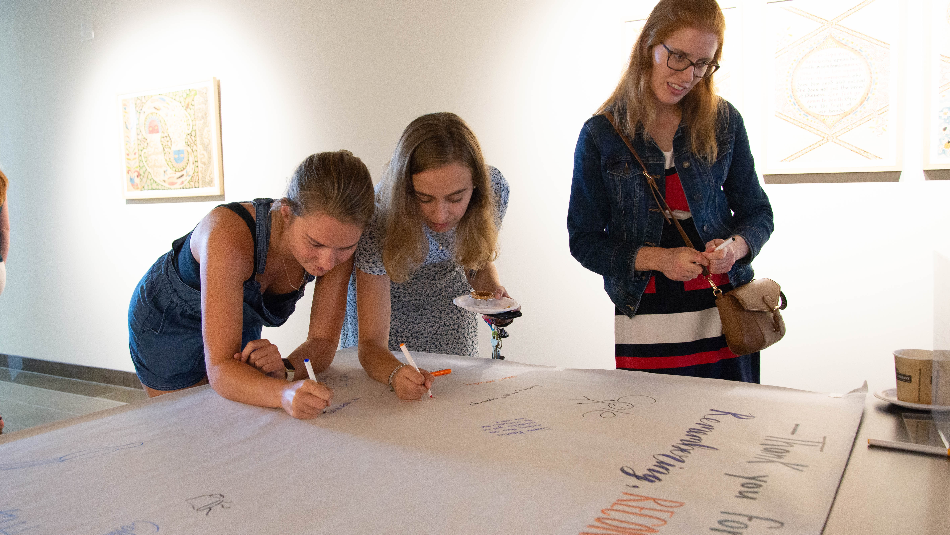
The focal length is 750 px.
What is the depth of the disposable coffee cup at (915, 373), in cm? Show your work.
Endpoints: (913, 348), (913, 403)
True span ~ 9.6 cm
Apparent span = 403 - 348 = 55 px
Distance = focal length * true span / apparent span = 750 * 9.6 / 55 = 130.9 cm
